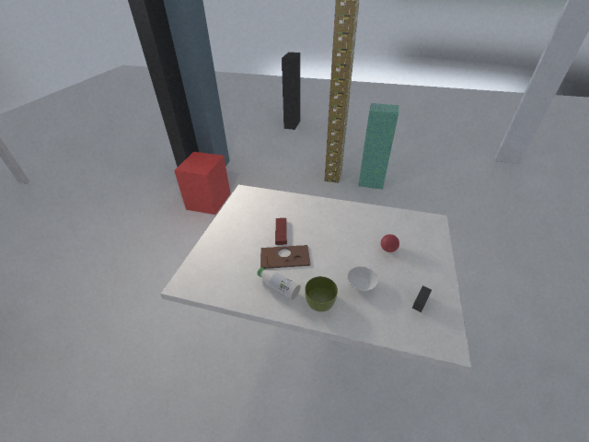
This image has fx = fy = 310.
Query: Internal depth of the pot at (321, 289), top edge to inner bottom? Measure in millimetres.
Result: 49 millimetres.
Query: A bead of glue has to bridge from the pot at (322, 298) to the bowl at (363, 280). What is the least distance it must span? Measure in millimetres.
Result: 53 millimetres.
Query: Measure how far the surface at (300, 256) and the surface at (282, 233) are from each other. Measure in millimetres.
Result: 128 millimetres.
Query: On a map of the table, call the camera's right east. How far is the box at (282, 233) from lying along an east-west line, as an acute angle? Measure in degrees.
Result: 88°.
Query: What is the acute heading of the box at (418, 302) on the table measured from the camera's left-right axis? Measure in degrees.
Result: 54°.
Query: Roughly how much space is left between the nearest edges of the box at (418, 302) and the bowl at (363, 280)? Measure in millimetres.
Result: 120 millimetres.
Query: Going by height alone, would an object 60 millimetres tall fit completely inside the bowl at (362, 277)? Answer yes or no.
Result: No.
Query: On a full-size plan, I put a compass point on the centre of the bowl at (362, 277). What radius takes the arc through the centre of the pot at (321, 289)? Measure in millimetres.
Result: 152 millimetres.
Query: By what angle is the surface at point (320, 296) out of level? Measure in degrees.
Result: 0°.
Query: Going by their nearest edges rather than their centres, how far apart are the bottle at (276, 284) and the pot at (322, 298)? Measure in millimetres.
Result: 21 millimetres.
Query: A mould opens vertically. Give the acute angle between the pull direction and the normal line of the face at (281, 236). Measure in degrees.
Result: 1°.
